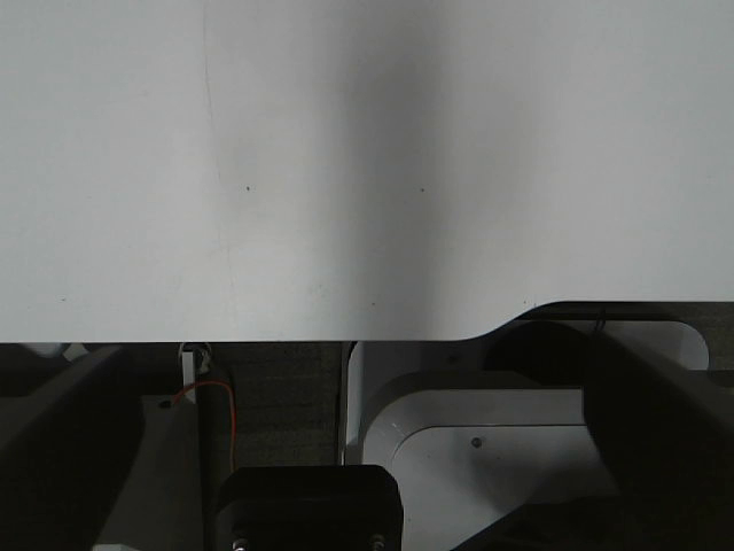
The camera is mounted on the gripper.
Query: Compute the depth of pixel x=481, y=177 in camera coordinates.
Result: It's 298 mm away.
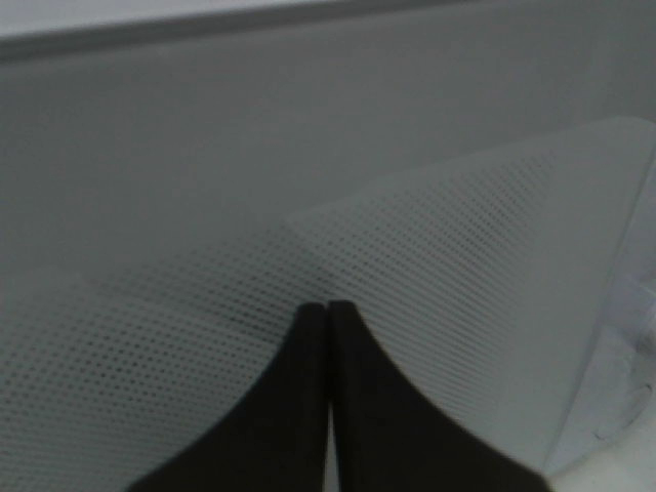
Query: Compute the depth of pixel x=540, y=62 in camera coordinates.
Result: It's 130 mm away.
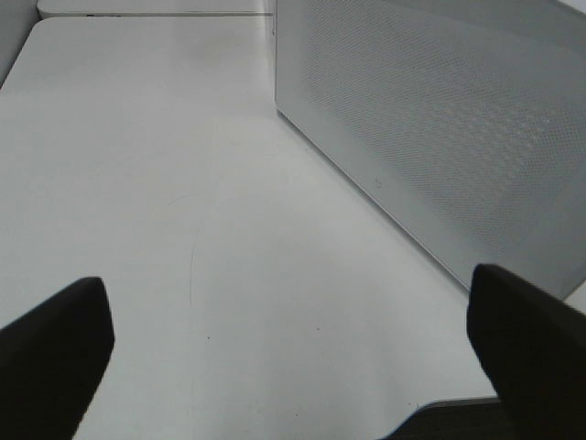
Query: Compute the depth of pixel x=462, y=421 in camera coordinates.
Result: It's 341 mm away.
